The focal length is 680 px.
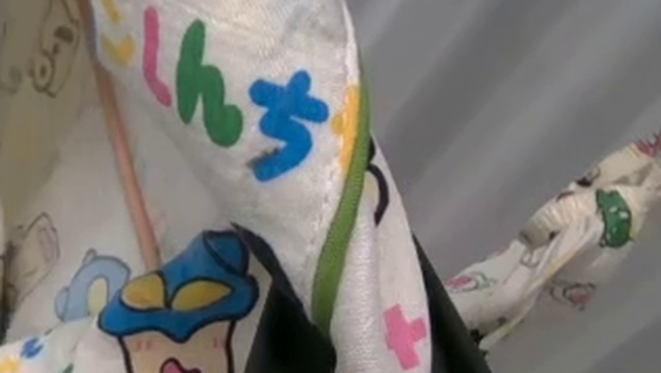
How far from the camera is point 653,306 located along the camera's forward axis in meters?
1.168

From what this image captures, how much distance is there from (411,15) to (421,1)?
39mm

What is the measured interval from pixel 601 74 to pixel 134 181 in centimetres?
117.1

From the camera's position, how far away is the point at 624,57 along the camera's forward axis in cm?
118.5

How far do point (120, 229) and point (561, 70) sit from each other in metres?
1.200

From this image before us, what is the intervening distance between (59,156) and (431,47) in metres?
1.327

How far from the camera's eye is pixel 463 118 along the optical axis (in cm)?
144.2

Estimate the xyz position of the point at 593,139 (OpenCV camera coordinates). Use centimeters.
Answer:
(46.2, -8.1, 123.8)

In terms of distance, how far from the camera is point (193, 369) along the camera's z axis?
0.474ft

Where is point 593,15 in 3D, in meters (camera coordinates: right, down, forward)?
(0.450, -0.292, 1.218)

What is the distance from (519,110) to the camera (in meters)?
1.343

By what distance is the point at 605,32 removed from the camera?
120.5 cm

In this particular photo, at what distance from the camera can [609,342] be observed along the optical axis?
123.0 cm

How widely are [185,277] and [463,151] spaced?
1.344 m

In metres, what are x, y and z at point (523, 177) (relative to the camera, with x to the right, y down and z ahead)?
(0.373, -0.016, 1.347)

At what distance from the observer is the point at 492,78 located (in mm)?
1379

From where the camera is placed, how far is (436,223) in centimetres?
151.1
